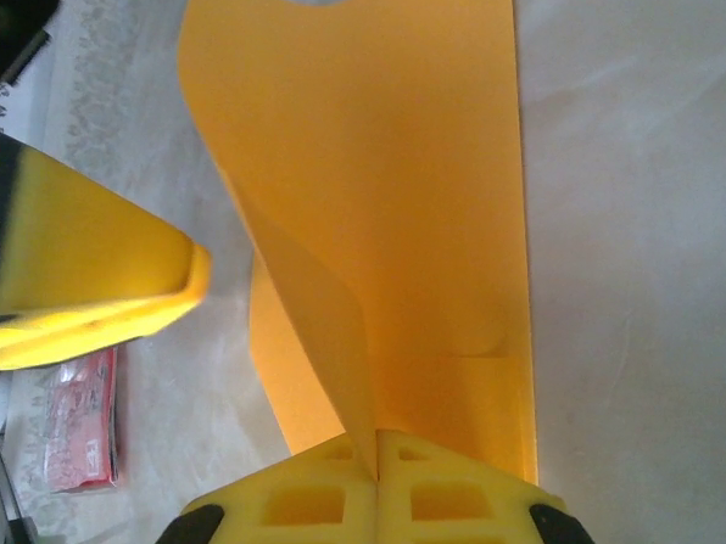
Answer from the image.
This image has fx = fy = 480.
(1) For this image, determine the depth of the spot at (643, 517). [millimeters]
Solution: 69
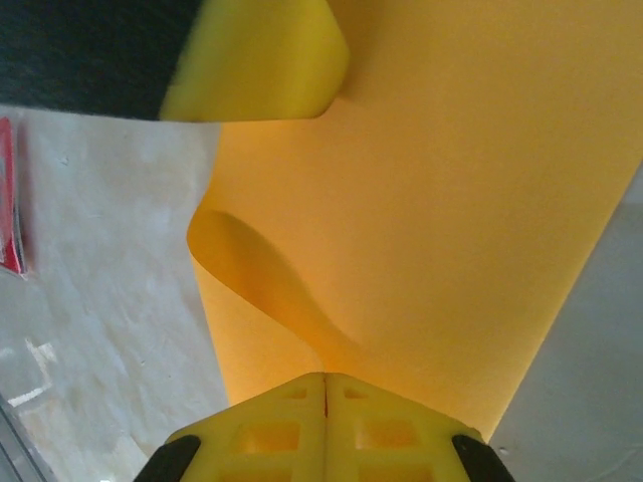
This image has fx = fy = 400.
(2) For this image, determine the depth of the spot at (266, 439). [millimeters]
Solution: 72
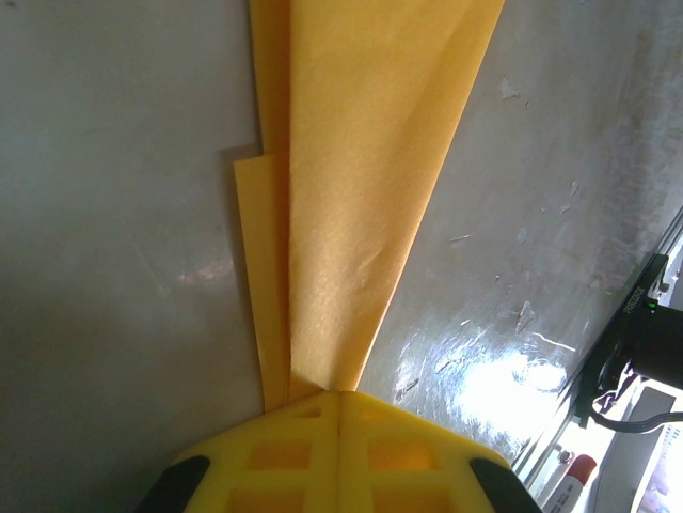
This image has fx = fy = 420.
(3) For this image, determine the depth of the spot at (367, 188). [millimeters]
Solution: 78
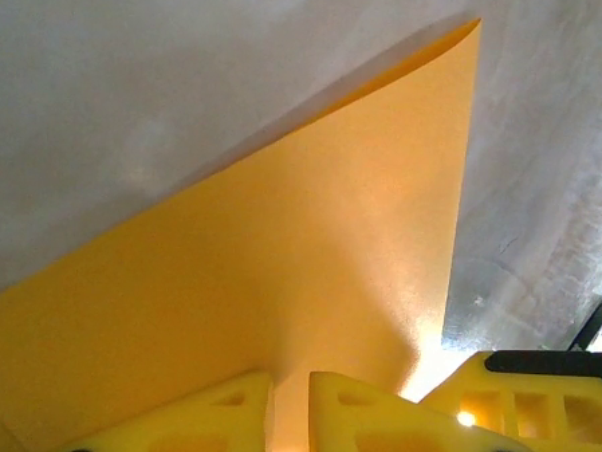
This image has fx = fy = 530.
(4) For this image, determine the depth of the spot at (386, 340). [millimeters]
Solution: 130
